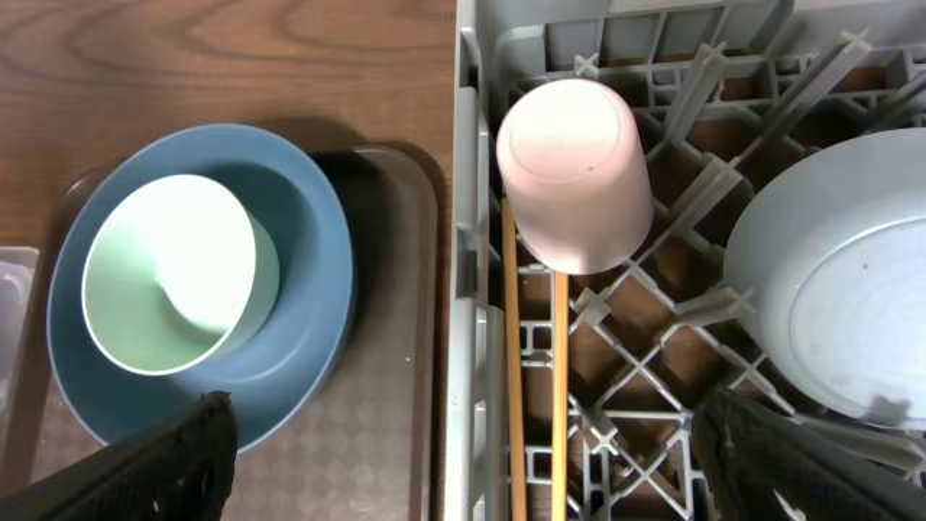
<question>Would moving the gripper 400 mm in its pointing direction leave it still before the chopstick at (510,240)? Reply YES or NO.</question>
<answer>NO</answer>
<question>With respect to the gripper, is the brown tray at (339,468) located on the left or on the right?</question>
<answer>left</answer>
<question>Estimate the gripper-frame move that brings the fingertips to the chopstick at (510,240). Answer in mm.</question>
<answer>right 28 mm, then down 33 mm, then forward 179 mm</answer>
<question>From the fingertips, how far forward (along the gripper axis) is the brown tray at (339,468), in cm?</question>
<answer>around 13.2 cm</answer>
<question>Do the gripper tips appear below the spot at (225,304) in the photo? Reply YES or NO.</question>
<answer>YES</answer>
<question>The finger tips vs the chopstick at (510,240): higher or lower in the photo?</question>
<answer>lower</answer>
